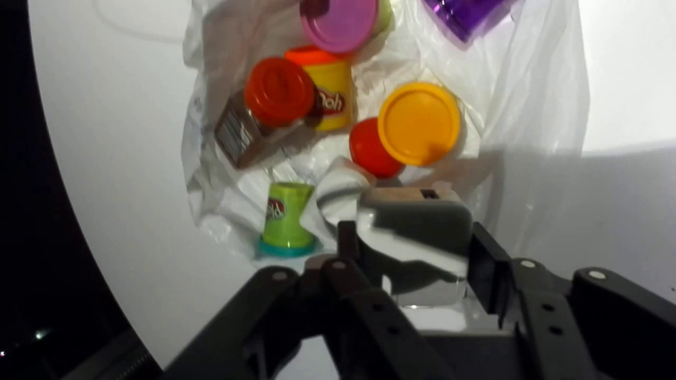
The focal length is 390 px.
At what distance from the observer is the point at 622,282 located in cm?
11.5

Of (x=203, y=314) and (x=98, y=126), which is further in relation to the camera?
(x=203, y=314)

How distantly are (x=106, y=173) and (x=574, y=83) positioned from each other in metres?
0.483

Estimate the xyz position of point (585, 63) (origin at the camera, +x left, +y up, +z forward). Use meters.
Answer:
(-0.152, 0.080, 0.241)

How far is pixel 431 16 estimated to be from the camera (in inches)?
10.14

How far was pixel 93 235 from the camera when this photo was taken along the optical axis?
520 mm

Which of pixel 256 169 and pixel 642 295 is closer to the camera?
pixel 642 295

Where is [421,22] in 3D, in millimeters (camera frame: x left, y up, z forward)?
(-55, 116, 264)

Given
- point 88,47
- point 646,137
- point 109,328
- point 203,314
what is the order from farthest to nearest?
1. point 109,328
2. point 203,314
3. point 88,47
4. point 646,137

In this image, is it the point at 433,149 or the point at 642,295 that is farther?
the point at 433,149

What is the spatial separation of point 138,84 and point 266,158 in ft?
0.595

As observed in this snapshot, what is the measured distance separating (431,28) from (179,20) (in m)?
0.230

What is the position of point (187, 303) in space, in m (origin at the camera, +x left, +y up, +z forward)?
(0.192, -0.140, 0.488)

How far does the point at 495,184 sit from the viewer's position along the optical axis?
0.923ft

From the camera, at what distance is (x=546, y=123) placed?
25.9 centimetres

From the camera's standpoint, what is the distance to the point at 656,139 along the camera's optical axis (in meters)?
0.239

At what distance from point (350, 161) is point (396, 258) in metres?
0.145

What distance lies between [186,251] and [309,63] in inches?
11.60

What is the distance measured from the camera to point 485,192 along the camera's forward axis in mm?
286

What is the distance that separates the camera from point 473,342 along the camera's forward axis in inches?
3.68

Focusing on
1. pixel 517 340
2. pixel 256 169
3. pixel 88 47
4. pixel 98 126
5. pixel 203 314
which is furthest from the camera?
pixel 203 314

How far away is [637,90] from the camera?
9.25 inches

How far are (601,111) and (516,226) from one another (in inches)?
3.69
